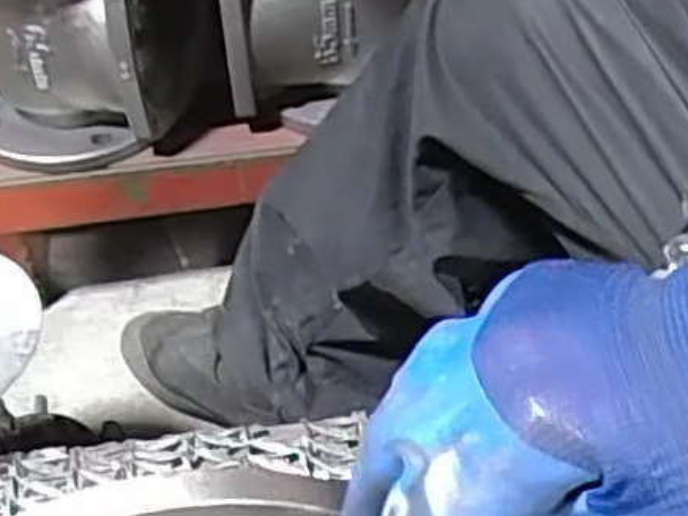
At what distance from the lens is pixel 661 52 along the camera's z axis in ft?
1.248

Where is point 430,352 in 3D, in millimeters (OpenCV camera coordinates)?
(24, 26, 265)

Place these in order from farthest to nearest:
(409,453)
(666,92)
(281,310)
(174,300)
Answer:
(174,300), (281,310), (666,92), (409,453)

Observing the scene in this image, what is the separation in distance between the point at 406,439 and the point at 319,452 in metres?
0.268

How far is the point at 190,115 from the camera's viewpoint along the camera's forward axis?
0.902 m

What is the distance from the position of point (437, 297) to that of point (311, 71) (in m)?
0.402

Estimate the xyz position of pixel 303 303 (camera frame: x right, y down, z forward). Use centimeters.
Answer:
(-2.5, 3.0, 62.8)

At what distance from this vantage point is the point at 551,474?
219mm

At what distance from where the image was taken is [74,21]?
2.529 ft

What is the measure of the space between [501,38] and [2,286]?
312 mm

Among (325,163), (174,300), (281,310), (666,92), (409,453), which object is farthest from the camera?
(174,300)

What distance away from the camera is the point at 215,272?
3.001 ft

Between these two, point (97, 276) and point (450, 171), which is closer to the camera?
point (450, 171)

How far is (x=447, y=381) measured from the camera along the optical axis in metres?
0.246

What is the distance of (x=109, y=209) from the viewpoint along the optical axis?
2.686 ft

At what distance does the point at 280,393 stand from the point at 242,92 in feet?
1.023

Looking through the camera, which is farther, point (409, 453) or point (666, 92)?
point (666, 92)

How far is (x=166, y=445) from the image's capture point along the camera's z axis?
512mm

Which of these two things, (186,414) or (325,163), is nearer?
(325,163)

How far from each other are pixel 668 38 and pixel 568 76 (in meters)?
0.042

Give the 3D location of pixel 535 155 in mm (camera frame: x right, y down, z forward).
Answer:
(84, -45, 425)

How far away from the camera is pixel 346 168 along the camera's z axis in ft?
1.744

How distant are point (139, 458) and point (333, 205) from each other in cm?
16.7
